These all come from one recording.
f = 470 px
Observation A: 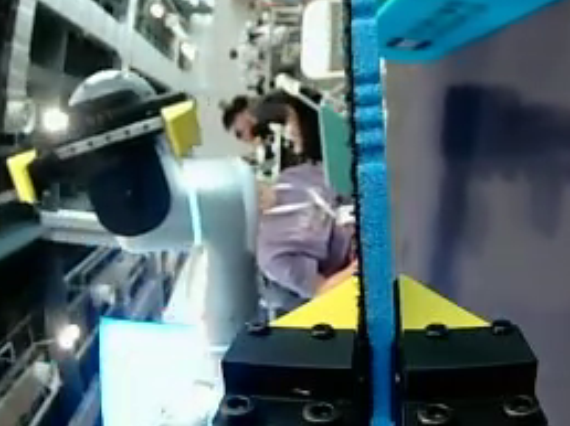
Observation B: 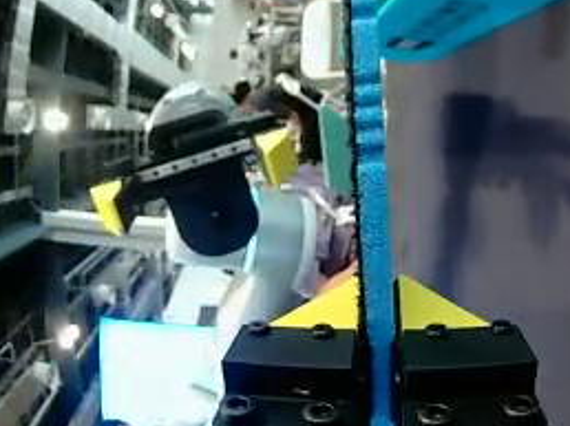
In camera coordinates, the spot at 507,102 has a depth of 0.4 metres.
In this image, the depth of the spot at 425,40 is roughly 0.5 metres.
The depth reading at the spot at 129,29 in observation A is 7.0 metres.
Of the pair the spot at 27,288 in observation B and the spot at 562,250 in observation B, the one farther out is the spot at 27,288 in observation B.
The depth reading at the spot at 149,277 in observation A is 7.4 metres.
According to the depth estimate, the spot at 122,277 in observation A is 7.3 metres from the camera.
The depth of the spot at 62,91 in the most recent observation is 6.2 metres.
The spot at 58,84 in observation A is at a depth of 6.1 metres.
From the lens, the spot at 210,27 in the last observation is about 6.9 metres away.
